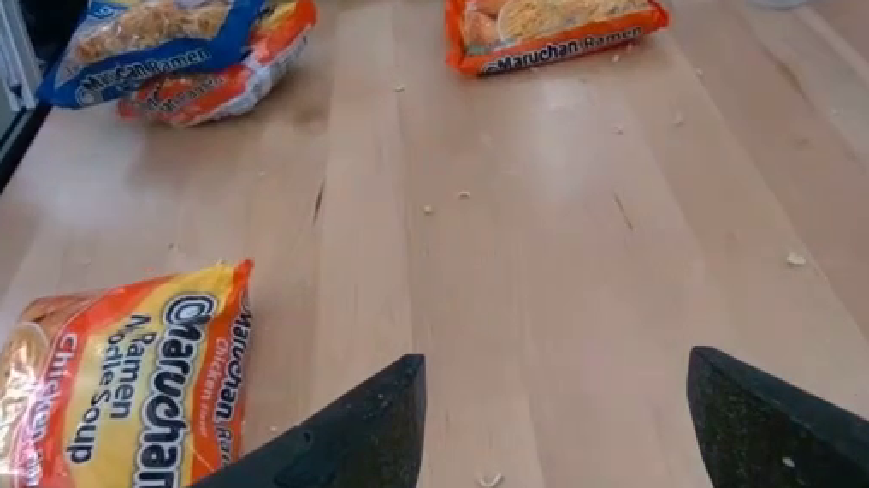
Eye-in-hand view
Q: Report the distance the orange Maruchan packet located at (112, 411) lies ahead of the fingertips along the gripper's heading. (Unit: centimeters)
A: 8.0 cm ahead.
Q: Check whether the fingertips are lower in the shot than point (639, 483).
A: No.
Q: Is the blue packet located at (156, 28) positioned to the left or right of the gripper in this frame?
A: The answer is left.
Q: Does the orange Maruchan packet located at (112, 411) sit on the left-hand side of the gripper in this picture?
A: yes
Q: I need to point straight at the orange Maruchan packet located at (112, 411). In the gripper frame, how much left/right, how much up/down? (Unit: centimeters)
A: The gripper should go 15.5 cm to the left and 5.8 cm down.
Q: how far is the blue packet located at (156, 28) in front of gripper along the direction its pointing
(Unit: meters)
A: About 0.273 m.
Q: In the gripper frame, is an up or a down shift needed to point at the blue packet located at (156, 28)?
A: To aim directly at the blue packet located at (156, 28), the end effector must shift, in its own frame, up.
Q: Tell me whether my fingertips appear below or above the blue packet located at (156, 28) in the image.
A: In the image, the fingertips are below the blue packet located at (156, 28).
